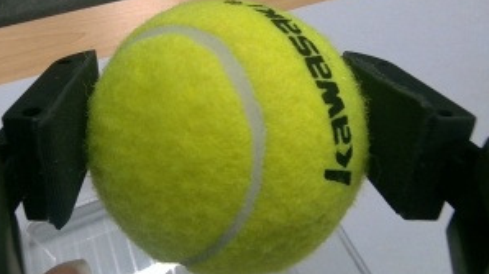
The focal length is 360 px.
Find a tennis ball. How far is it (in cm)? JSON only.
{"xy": [227, 135], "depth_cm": 7.2}
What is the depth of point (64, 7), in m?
1.346
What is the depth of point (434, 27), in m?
0.362
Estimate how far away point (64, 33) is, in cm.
36.7
